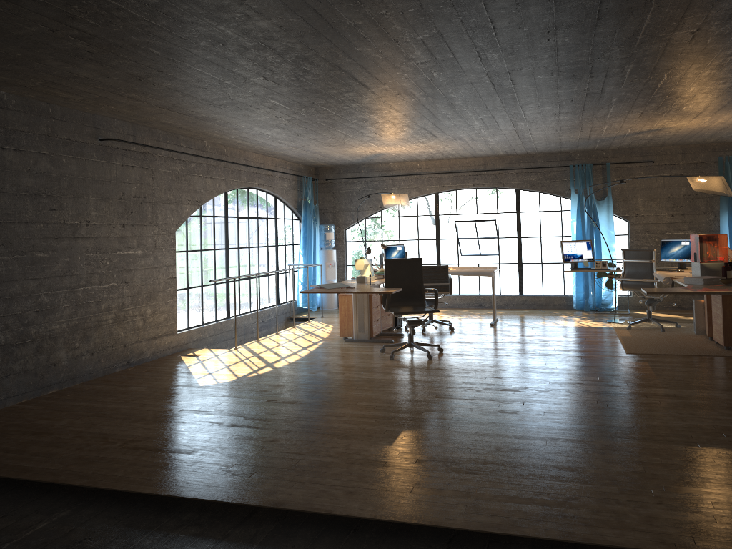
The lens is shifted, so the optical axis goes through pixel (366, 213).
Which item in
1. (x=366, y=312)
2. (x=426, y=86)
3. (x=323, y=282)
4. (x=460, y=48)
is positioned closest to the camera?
(x=460, y=48)

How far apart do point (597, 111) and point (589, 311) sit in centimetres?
419

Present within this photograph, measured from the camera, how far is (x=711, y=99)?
20.2 feet

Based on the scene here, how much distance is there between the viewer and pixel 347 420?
4.38 meters

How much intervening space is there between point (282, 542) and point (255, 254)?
1281 inches

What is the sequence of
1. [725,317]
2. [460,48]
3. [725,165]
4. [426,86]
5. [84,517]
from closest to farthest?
[84,517], [460,48], [426,86], [725,317], [725,165]

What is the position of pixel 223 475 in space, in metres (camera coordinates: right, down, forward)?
(-0.78, 1.43, 3.44)

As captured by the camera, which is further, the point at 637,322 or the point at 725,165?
the point at 725,165

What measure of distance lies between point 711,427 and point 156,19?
4197 millimetres

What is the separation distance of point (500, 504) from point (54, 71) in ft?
13.2

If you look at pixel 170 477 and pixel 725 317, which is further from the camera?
pixel 725 317

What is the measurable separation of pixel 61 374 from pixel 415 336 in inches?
159

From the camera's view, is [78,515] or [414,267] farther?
[414,267]

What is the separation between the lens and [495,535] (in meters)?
2.84

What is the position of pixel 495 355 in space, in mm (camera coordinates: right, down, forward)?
(1333, 1471, 6516)

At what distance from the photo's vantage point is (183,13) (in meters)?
3.42

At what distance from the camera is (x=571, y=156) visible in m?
10.1

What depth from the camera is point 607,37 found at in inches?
160

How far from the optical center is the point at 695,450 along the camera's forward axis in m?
3.62

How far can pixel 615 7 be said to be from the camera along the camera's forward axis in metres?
3.51

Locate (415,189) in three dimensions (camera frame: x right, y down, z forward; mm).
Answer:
(856, -403, 10865)

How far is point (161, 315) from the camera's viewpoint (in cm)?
696

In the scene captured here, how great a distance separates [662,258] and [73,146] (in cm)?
703
